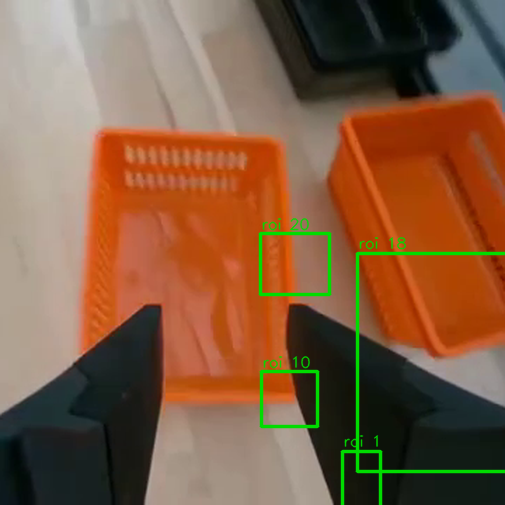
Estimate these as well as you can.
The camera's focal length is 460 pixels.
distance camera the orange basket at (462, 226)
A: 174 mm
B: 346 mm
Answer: B
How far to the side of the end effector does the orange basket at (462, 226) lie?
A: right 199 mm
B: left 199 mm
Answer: A
